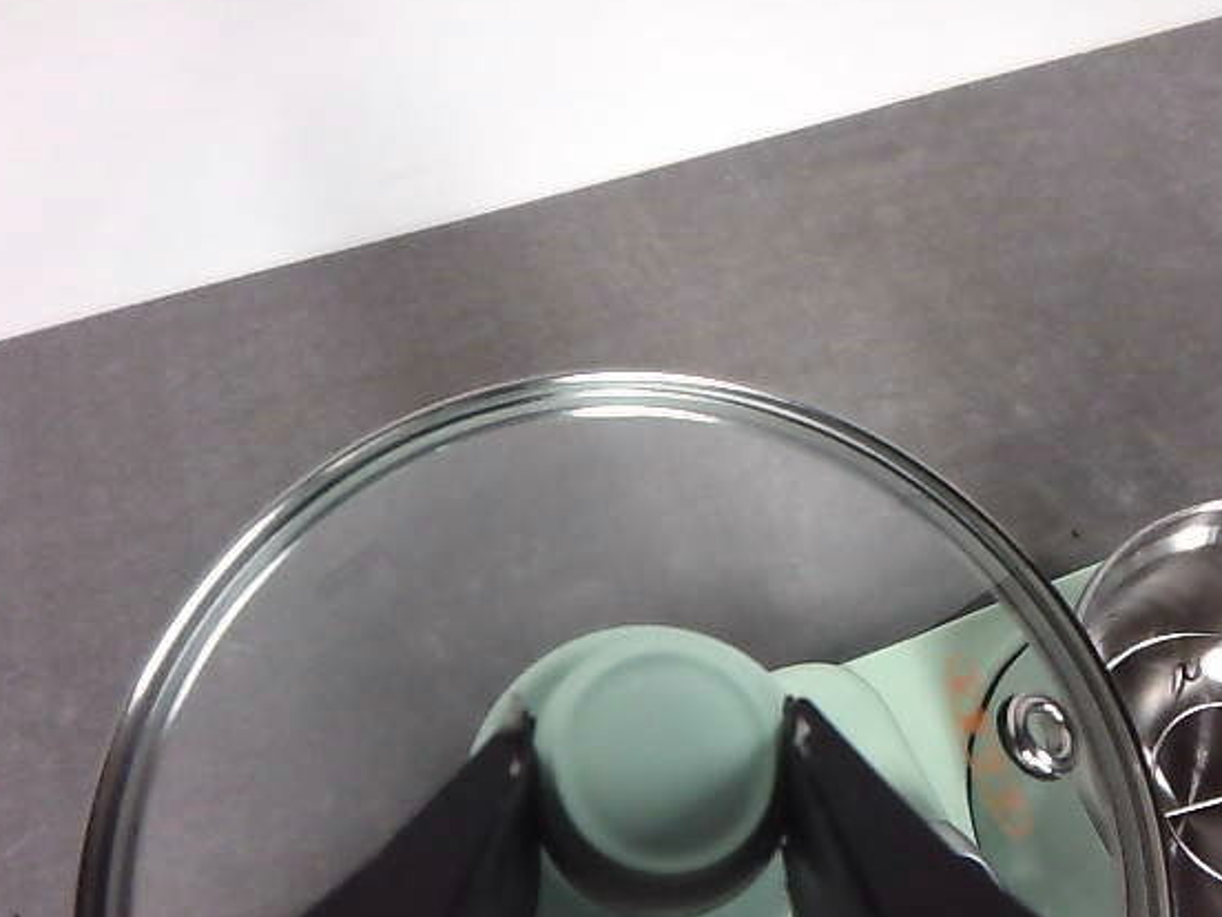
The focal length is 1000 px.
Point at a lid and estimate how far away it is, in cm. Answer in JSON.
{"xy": [302, 718], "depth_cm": 16.5}
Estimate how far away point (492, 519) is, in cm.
17.9
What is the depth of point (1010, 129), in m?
0.598
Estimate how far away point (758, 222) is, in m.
0.553
